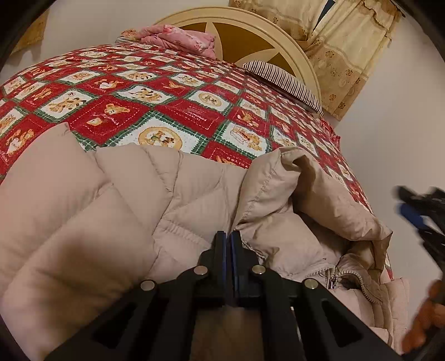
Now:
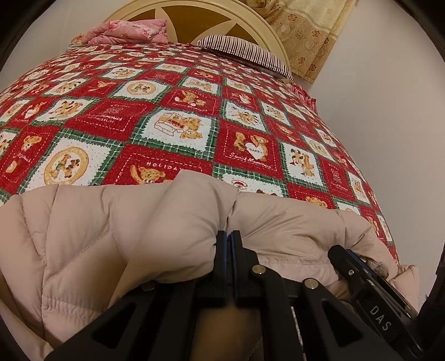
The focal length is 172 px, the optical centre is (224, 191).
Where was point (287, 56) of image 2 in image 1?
[320, 91]
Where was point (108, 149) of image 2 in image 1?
[197, 139]
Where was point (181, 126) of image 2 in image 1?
[248, 139]
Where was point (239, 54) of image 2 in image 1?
[279, 84]
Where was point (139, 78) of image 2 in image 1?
[204, 89]
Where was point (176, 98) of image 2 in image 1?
[238, 116]
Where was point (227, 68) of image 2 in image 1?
[269, 96]
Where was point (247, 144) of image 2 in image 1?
hidden
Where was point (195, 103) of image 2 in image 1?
[251, 123]
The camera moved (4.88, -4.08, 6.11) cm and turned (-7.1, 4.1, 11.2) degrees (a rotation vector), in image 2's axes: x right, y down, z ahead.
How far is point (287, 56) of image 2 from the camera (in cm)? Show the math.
Same point in image 1: (320, 91)
Lens distortion: too large to triangulate
Depth by eye ≈ 104.3 cm
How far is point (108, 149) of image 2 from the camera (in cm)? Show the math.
Same point in image 1: (197, 139)
Lens distortion: too large to triangulate
Depth by eye ≈ 13.4 cm
